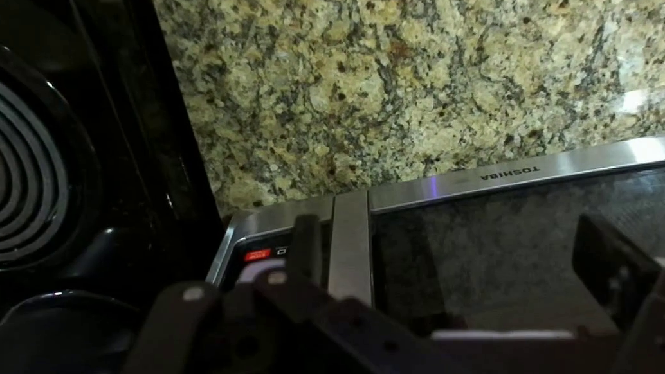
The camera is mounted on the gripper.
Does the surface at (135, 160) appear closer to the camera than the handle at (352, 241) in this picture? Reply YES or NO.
NO
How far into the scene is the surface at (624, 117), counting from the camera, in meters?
0.420 m
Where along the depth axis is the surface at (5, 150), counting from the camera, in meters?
0.384 m
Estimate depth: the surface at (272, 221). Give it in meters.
0.416 m
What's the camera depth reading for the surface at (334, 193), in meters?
0.467 m
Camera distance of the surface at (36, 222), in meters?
0.414 m
